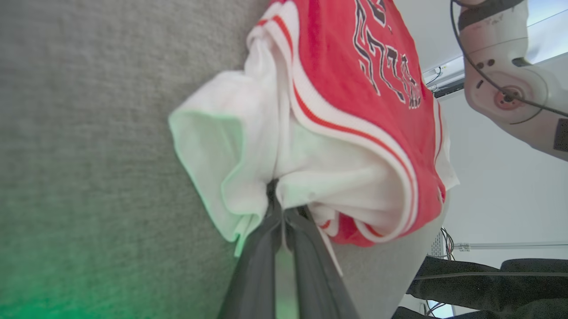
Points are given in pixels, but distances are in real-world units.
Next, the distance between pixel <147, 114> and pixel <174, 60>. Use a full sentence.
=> From pixel <147, 114> to pixel <174, 60> it is 2.0 cm.
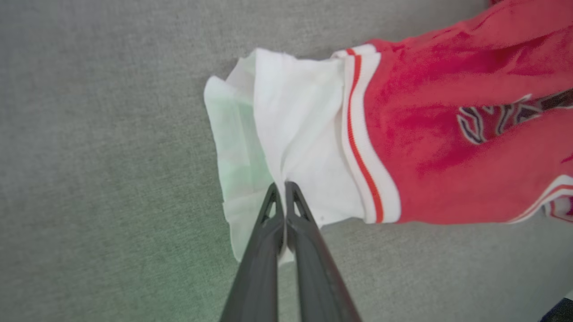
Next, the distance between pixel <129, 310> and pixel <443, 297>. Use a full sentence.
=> From pixel <129, 310> to pixel <443, 297> it is 21.5 cm.
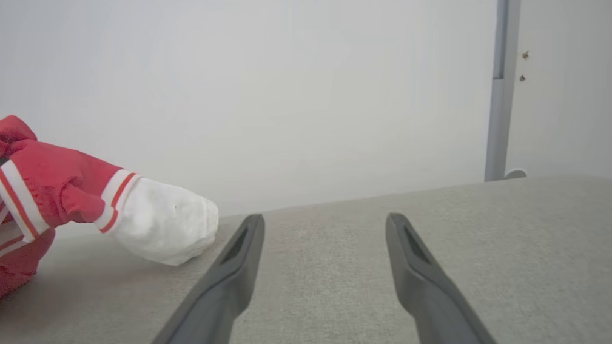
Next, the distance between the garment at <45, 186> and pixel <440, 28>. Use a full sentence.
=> From the garment at <45, 186> to pixel <440, 28> it is 51.5 cm.
